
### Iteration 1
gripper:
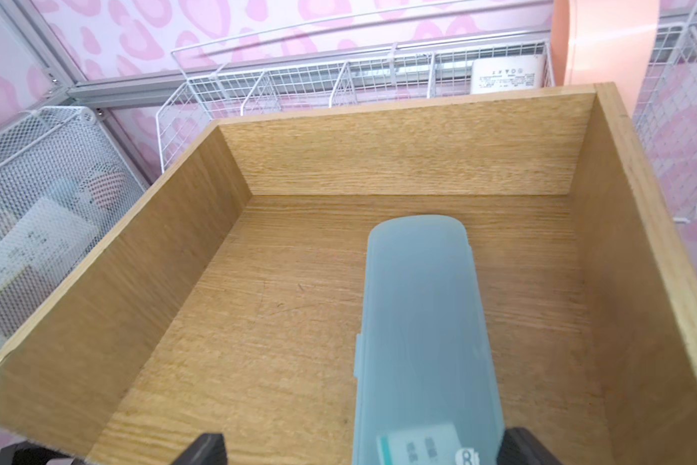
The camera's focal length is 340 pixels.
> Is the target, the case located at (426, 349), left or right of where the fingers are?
right

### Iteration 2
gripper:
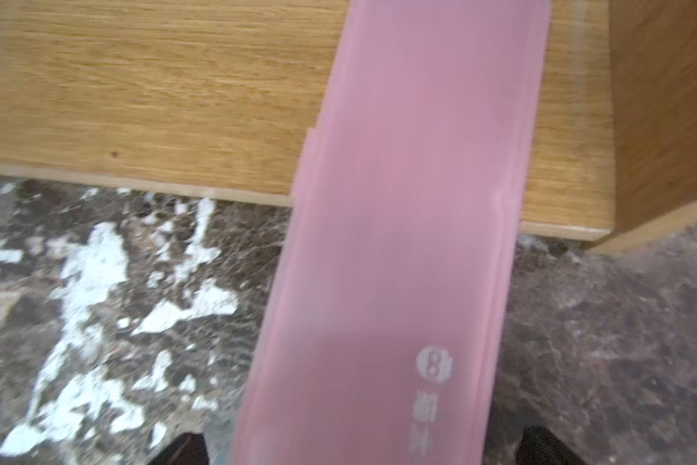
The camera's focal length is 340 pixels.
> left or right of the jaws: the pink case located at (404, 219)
right
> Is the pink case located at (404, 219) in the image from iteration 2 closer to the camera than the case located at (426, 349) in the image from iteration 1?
Yes.
